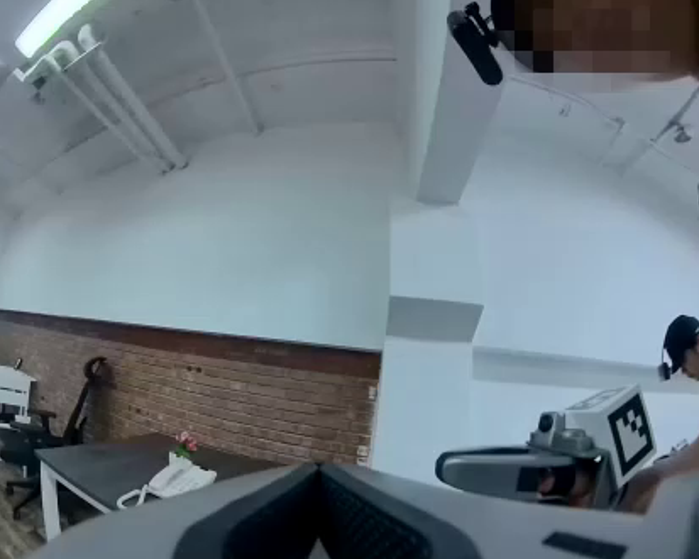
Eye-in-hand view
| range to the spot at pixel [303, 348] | 52.6 in |
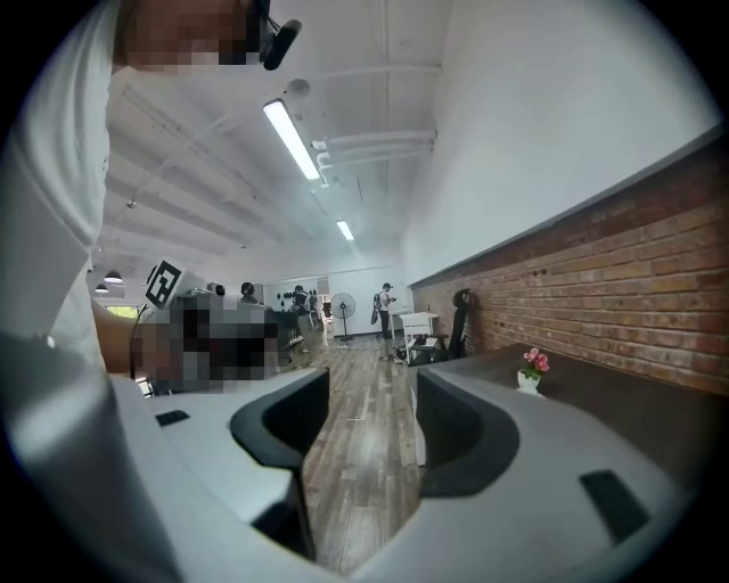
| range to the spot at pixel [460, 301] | 58.8 in |
